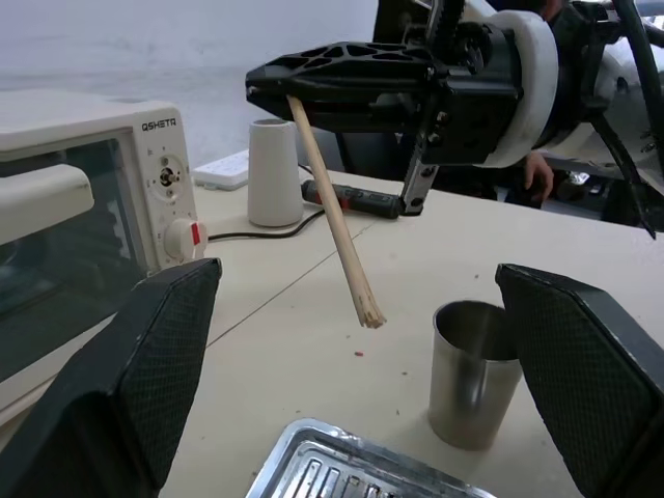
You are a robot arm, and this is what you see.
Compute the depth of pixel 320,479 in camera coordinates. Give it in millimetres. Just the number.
237
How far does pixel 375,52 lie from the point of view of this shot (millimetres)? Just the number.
163
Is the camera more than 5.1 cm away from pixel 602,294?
Yep.
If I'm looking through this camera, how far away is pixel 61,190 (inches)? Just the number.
8.4
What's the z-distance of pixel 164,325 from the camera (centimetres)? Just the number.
7.0
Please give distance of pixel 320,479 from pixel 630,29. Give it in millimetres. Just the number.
258
